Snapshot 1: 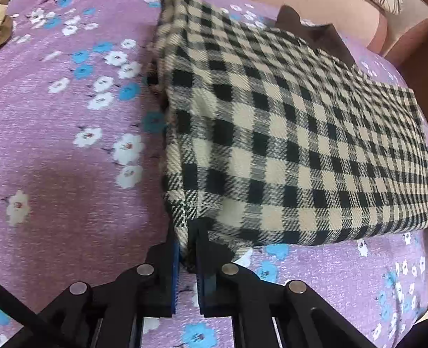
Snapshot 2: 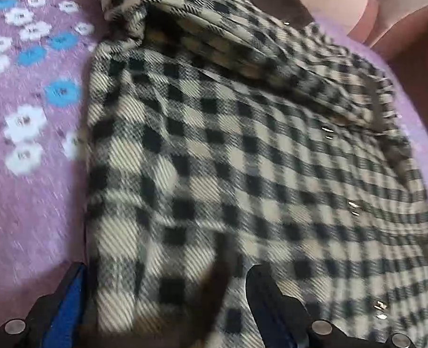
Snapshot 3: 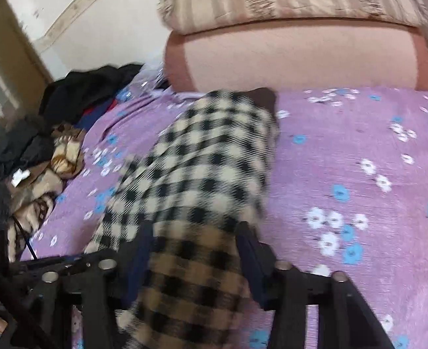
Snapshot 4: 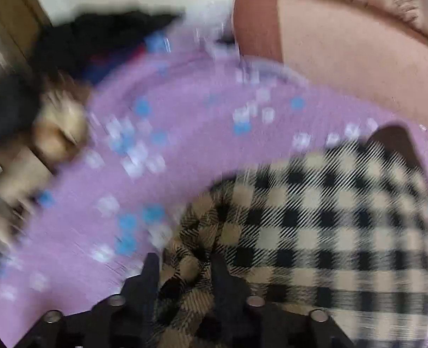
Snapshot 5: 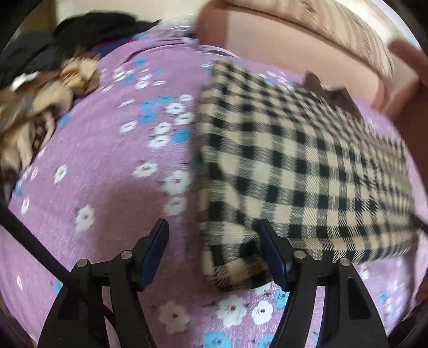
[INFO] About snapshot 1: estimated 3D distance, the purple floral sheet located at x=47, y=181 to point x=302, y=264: 0.208 metres
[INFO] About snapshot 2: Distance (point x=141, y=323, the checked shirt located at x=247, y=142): 0.132 metres
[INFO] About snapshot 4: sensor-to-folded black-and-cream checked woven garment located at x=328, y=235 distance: 0.150 metres
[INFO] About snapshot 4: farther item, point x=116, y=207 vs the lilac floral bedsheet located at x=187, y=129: The lilac floral bedsheet located at x=187, y=129
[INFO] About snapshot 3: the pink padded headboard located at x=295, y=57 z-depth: 0.366 metres
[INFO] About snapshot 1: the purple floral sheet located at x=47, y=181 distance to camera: 0.126 metres
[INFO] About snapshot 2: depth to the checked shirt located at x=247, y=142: 0.192 metres
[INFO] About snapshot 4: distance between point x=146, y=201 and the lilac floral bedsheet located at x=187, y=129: 0.108 metres
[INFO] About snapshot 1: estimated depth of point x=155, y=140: 0.166 metres
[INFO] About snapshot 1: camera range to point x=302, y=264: 0.156 metres
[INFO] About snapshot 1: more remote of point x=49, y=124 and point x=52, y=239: Point x=49, y=124
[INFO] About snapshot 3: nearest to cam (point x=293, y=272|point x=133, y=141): Point x=293, y=272
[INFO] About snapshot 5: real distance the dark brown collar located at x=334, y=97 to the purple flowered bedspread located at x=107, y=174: 0.446 metres
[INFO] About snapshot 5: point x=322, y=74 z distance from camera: 0.370 metres
